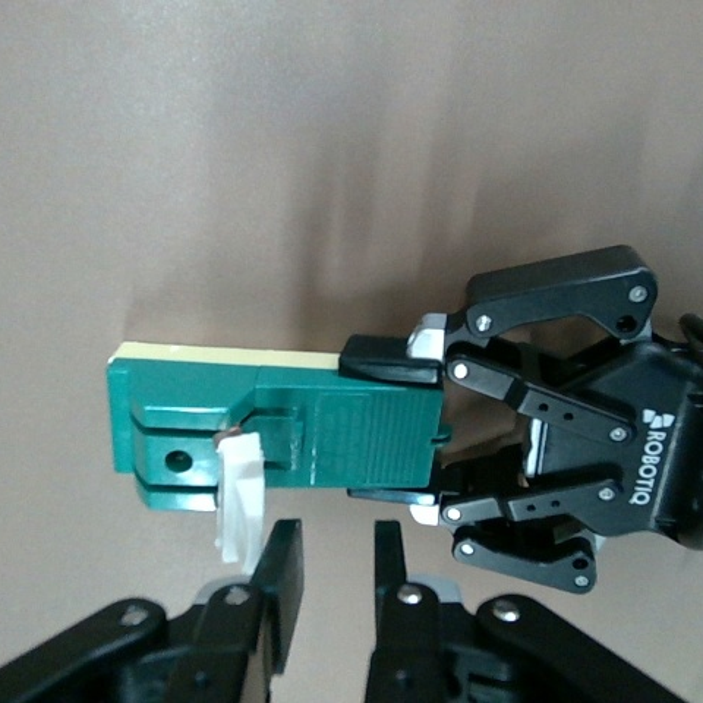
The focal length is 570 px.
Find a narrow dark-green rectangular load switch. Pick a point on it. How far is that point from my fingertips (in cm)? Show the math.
Where the fingertips would meet: at (336, 560), depth ≈ 16.4 cm
Narrow dark-green rectangular load switch: at (333, 431), depth ≈ 20.4 cm
Forward = object depth − fingertip depth = 20.4 − 16.4 = 4.0 cm
Right of the fingertips ≈ -0.4 cm
Down from the fingertips ≈ -3.2 cm
Straight-line distance = √(forward² + right² + down²) = √(4.0² + (-0.4)² + (-3.2)²) = 5.1 cm
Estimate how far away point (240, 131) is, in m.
0.19
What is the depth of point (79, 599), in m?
0.26
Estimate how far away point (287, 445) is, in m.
0.20
